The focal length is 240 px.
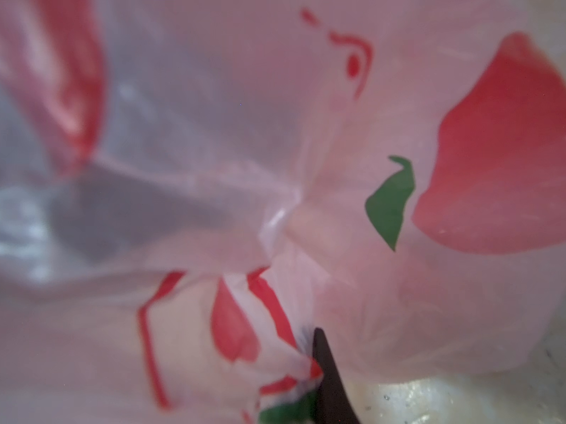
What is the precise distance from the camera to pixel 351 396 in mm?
128

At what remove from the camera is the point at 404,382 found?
0.383 feet

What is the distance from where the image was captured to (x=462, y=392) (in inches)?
4.15

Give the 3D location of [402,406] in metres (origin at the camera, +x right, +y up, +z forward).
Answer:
(0.060, -0.091, 0.115)

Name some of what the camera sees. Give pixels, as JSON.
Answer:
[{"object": "bag", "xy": [365, 293]}]

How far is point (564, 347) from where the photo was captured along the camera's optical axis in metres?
0.091

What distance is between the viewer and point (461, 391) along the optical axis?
0.106 metres

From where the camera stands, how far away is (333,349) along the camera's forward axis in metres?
0.129

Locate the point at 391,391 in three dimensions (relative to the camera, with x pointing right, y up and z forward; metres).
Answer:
(0.056, -0.086, 0.119)

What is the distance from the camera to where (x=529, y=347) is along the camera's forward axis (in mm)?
97

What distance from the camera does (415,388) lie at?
11.4 centimetres
